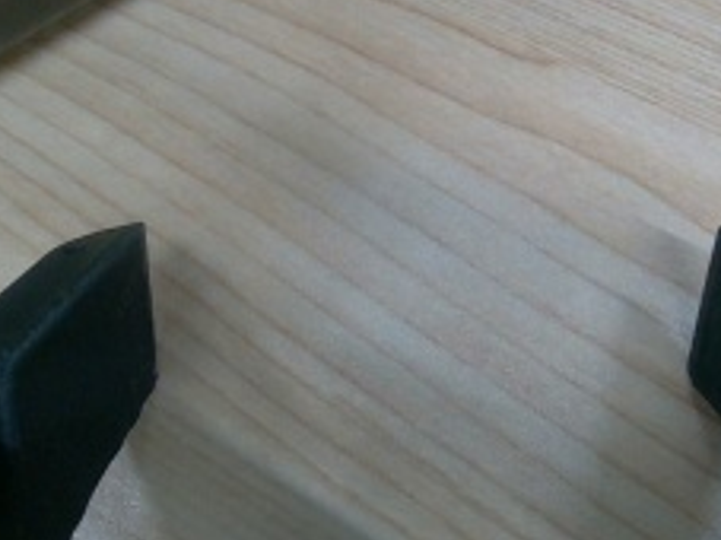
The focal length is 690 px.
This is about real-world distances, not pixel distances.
dist the point at (576,90) to the point at (220,189)? A rough figure will do. Reply in plain English.
I'd say 7cm.
Work out how far the point at (328,81) is from the camera's viewpoint. A rough figure will do. Reply in plain English.
Roughly 13cm.
What is the distance between the camera and the point at (23,427)? A rough figure will do. Reply in plain English.
Somewhere near 6cm.
Give me the range from the camera to the point at (576,90). A rough figure will do. Reply in plain English.
I'd estimate 12cm.
Give me the range from the camera to the point at (220,189). A rough figure will do. Reply in plain English.
Estimated at 12cm.
Depth reading at the point at (373,243)? A rough figure will do. Reply in plain English.
Roughly 11cm from the viewpoint.
Please tell me the depth of the point at (506,96) as seen from the camera. A rough figure will do. Reply in plain English.
The camera is 12cm from the point at (506,96).
Quick one: depth of the point at (427,87)? A rough figure will do. Reply in plain English.
It's 12cm away.
